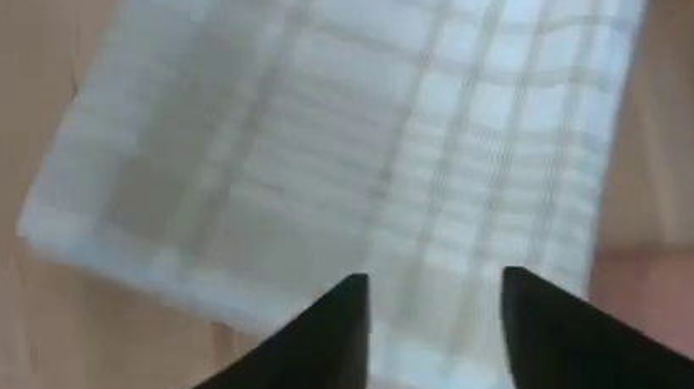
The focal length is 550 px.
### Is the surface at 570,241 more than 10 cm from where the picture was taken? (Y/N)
Y.

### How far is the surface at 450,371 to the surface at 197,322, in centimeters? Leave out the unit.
9.4

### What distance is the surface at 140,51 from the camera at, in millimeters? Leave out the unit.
216

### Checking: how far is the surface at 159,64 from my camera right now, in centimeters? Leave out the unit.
21.6

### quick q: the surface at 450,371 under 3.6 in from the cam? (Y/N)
N.

